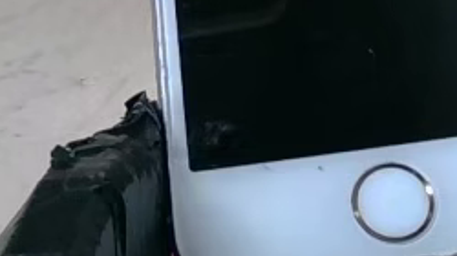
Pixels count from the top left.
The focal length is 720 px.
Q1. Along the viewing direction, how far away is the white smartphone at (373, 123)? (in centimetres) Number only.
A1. 9.8

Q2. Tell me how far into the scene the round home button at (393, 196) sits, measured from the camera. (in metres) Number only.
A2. 0.094

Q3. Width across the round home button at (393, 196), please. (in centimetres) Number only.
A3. 1.1

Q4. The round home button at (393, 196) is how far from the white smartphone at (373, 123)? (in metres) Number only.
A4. 0.011

